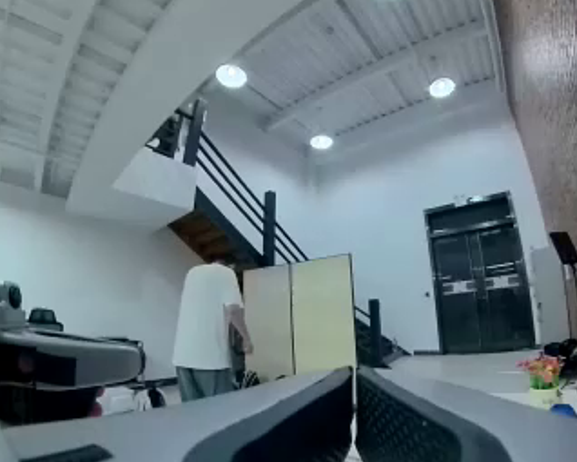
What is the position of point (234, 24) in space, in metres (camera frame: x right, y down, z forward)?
(-0.317, -1.041, 1.246)

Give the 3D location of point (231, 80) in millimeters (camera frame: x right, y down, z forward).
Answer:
(-1103, -2664, 4691)

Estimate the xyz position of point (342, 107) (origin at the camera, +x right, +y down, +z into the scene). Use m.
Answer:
(1.236, -3.100, 6.465)

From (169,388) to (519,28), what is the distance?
22.809ft

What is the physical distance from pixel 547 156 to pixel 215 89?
6417 mm

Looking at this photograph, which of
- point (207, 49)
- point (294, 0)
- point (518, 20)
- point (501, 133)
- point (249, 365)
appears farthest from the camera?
point (501, 133)

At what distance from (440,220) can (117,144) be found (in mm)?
5795

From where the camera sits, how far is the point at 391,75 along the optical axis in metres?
5.309

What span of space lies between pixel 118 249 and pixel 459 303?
6336 mm

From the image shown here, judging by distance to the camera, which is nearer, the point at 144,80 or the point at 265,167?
the point at 144,80

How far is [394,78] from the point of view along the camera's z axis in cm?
539.8

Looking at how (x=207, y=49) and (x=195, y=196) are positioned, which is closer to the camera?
(x=207, y=49)

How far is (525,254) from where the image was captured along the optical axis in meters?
4.056

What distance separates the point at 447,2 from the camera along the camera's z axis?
3447mm

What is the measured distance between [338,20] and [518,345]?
23.047 feet

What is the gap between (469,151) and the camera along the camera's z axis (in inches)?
203.54

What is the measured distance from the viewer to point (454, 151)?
17.714 ft

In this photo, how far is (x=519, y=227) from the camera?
165.68 inches

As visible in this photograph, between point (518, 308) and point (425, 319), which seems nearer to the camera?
point (518, 308)

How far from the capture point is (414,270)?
18.301ft

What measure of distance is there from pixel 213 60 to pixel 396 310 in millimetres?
5780

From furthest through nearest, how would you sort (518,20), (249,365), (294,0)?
1. (249,365)
2. (518,20)
3. (294,0)

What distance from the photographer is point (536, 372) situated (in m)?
0.630
